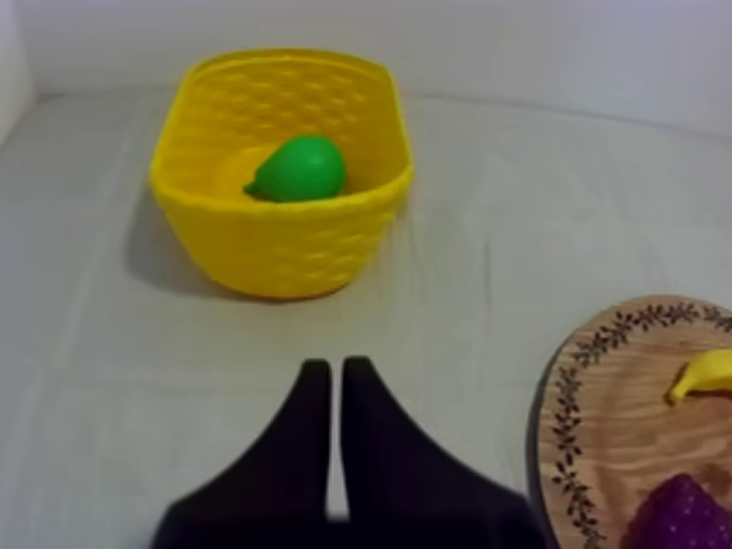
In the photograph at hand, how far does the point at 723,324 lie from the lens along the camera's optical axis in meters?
0.46

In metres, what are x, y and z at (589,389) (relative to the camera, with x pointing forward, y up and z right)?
(0.414, -0.089, 0.177)

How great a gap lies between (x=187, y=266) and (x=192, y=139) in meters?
0.11

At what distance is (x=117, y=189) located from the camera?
0.55 metres

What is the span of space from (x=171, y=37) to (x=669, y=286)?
632 mm

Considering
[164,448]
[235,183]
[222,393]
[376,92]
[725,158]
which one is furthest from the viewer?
[725,158]

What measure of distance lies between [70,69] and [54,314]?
0.39 meters

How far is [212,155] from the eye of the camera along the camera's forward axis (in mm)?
524

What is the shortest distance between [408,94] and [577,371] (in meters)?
0.42

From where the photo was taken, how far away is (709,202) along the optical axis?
59.5 centimetres

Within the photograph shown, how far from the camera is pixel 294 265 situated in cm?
41.7

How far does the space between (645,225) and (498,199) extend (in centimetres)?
16.8

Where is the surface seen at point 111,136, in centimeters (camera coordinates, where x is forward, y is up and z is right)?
(61.6, 16.7, -30.3)

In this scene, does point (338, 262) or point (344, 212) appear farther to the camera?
point (338, 262)

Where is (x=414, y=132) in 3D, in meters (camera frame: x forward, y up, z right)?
(0.640, 0.165, 0.057)

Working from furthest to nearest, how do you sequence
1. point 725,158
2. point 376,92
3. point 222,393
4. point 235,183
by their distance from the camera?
point 725,158 → point 235,183 → point 376,92 → point 222,393

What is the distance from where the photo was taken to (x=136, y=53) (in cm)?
63.9

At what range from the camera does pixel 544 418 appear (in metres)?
0.39

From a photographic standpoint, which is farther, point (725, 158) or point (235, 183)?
point (725, 158)

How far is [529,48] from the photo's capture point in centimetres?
63.7

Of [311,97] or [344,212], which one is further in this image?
[311,97]

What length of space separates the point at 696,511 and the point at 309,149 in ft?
1.44

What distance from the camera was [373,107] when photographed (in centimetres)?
50.8
